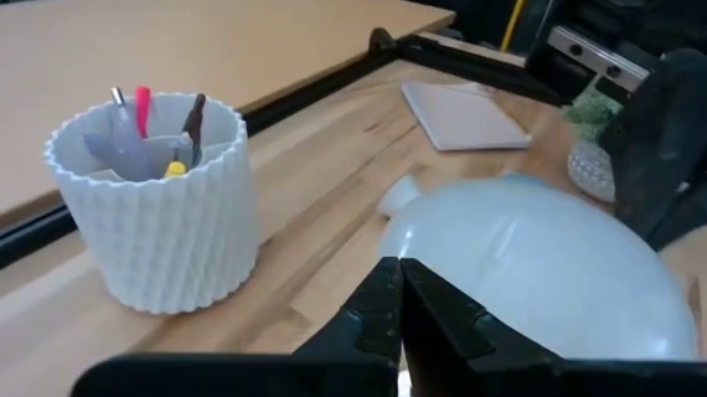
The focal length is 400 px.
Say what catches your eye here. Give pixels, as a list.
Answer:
- dome (533,264)

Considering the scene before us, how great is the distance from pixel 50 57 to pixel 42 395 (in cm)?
62.8

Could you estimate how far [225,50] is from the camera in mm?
730

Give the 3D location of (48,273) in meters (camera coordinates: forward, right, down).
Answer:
(0.311, -0.240, 0.059)

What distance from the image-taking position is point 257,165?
1.463ft

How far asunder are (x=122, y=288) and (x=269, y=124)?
0.29m

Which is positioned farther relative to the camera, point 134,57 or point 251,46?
point 251,46

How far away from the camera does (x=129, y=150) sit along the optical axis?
0.27 m

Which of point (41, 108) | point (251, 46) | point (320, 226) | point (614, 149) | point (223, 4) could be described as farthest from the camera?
point (223, 4)

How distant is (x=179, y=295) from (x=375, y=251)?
16.2cm

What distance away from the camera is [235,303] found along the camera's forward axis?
0.991ft

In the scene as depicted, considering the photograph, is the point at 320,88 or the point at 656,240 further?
the point at 320,88

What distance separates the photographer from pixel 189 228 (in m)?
0.24

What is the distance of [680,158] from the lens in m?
0.15

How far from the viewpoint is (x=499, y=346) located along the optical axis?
0.196 feet

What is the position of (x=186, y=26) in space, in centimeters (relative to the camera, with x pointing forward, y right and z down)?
(82.3, -34.3, -35.2)

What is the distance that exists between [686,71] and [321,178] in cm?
32.5

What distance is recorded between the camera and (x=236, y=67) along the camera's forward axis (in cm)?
67.1
